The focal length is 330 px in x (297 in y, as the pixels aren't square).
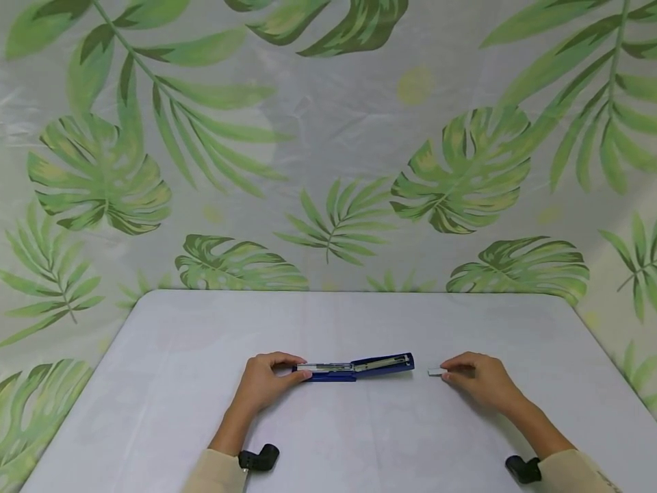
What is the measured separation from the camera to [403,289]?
2.607 ft

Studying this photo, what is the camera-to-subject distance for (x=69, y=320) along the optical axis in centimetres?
55.1

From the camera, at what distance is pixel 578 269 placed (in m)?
0.724

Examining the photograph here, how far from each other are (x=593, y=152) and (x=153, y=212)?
76.0cm

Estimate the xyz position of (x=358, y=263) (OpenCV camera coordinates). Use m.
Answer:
(0.065, 0.040, 0.717)

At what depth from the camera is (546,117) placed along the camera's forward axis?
1.599 ft

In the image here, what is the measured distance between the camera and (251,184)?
56.8 cm

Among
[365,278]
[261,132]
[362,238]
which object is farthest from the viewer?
[365,278]

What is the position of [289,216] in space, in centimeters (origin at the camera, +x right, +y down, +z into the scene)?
(-7.2, -6.2, 61.3)

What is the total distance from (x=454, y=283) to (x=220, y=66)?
2.153ft

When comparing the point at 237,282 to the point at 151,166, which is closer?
the point at 151,166

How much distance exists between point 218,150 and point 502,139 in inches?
17.44

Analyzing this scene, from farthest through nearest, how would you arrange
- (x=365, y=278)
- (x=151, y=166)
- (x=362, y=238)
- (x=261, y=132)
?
1. (x=365, y=278)
2. (x=362, y=238)
3. (x=151, y=166)
4. (x=261, y=132)

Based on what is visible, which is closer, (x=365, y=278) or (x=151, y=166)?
(x=151, y=166)

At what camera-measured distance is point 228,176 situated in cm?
56.1

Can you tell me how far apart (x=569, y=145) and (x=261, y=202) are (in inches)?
19.66

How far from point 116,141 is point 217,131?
160 millimetres

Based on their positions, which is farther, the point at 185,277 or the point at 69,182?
the point at 185,277

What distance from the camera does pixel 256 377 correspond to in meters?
0.549

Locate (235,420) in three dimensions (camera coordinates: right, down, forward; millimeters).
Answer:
(-141, 291, 492)

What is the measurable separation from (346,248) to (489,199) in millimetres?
279

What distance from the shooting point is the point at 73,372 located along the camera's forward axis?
55.6 cm

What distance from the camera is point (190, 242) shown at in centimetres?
69.4
